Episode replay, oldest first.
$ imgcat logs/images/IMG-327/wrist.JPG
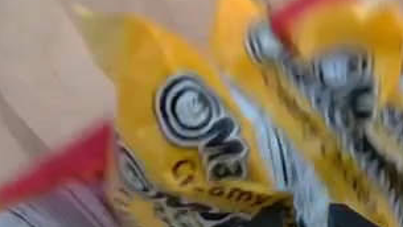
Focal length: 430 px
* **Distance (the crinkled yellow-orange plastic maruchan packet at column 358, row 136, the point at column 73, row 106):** 14cm.
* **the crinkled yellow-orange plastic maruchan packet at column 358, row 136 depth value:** 13cm.
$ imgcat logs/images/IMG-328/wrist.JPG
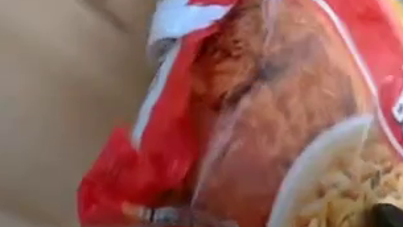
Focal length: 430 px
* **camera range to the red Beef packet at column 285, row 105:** 9cm.
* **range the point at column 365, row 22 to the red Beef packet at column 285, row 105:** 3cm.
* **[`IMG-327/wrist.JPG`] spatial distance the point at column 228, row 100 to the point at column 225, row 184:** 2cm.
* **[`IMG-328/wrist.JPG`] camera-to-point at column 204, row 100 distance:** 9cm.
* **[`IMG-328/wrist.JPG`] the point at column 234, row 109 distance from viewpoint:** 8cm.
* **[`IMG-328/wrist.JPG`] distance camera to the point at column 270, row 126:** 9cm.
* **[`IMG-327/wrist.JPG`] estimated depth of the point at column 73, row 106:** 22cm.
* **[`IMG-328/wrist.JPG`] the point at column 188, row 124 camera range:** 8cm.
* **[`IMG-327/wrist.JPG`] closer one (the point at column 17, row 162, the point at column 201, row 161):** The point at column 201, row 161.
